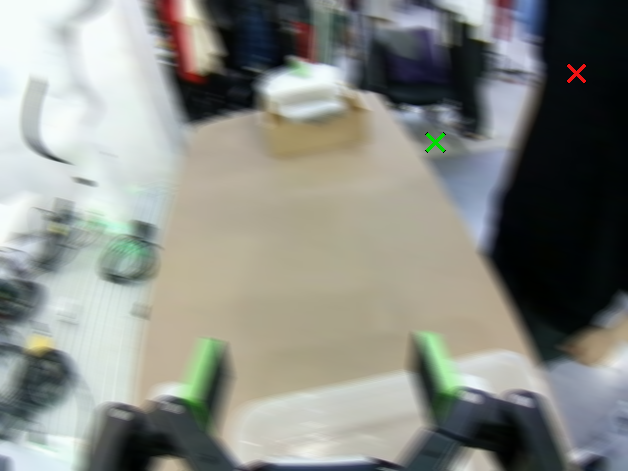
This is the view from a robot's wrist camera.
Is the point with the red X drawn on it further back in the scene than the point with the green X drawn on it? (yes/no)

no

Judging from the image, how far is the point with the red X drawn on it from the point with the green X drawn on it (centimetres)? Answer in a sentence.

The straight-line distance between the point with the red X drawn on it and the point with the green X drawn on it is 215.0cm.

